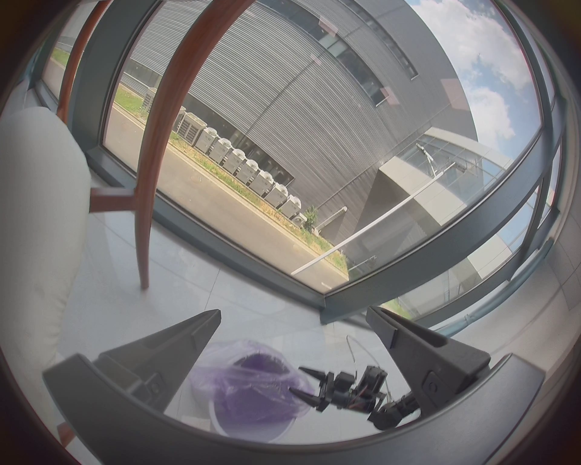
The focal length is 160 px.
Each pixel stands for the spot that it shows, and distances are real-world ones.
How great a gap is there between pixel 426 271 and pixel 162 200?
1.135 m

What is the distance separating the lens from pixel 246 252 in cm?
68.3

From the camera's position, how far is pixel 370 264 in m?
0.755

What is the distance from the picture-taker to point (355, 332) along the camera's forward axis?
1.033 metres

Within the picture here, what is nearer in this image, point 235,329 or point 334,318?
point 235,329

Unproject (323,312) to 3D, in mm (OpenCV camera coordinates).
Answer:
(194, 468, 858)

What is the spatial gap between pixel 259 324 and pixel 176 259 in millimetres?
407

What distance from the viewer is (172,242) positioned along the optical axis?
503mm

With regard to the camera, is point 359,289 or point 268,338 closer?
point 268,338

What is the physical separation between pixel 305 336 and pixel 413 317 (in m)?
1.495

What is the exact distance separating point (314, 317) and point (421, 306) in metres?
1.245

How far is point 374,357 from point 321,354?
765 millimetres

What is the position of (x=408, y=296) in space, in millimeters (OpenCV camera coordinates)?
(940, 507, 1026)

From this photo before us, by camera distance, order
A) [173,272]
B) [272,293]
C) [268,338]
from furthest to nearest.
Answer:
[272,293]
[268,338]
[173,272]

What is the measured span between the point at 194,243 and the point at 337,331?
967mm

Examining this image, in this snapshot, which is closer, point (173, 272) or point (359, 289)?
point (173, 272)

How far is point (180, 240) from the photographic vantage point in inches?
20.96

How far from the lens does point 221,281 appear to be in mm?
576

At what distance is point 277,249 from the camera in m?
0.715

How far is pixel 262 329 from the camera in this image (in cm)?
57.6

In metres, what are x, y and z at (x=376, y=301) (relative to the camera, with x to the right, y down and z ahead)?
(0.420, 0.334, 0.672)

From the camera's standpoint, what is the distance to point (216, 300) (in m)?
0.514

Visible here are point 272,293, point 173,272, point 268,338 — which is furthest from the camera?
point 272,293
